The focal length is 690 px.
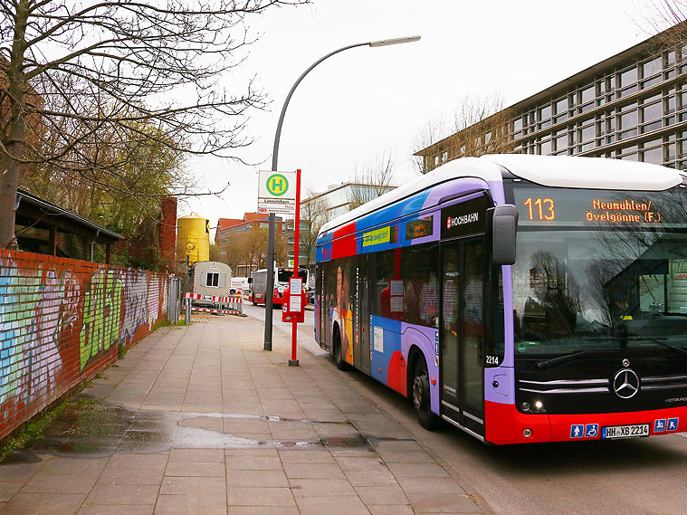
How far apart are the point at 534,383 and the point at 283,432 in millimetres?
3060

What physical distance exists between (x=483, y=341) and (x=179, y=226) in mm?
44615

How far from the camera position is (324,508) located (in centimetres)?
512

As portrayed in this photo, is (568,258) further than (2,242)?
No

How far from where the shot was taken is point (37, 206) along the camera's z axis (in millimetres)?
12236

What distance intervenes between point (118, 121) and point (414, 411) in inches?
220

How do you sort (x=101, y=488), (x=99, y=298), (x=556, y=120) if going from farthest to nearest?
(x=556, y=120), (x=99, y=298), (x=101, y=488)

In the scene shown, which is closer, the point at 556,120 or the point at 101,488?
the point at 101,488

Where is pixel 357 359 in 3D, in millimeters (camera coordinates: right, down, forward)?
(250, 1859, 12506)

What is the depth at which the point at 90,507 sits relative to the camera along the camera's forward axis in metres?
4.89

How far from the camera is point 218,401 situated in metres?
9.72

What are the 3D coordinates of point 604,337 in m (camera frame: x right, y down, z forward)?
(2.41, 0.74, 6.26)

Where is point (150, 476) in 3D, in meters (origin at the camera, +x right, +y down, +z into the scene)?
(-1.58, 1.80, 5.73)

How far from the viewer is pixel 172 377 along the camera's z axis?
1190 cm

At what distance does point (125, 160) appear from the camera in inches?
334

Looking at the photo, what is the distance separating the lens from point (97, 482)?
216 inches

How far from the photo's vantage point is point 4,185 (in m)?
8.93

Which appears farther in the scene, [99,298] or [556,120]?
[556,120]

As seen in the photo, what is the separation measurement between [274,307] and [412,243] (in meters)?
49.3

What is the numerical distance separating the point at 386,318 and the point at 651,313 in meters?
4.45

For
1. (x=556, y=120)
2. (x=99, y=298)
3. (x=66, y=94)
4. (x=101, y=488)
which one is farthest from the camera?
(x=556, y=120)

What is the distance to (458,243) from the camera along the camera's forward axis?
727 cm

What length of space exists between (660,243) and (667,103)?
3537 centimetres
